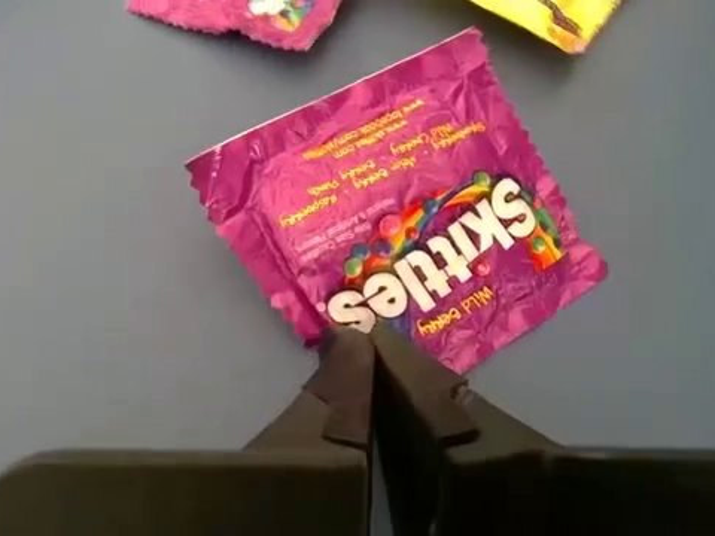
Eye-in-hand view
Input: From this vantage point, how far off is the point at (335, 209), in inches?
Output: I'd estimate 4.5 inches.
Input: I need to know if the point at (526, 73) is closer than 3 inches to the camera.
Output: Nope
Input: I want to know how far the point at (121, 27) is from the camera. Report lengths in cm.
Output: About 15.8 centimeters from the camera.
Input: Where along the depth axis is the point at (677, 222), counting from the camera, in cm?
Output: Approximately 13.6 centimeters.
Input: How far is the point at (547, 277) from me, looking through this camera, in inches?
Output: Roughly 4.8 inches from the viewpoint.
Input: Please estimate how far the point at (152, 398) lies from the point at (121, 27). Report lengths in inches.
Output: They're about 5.1 inches apart.
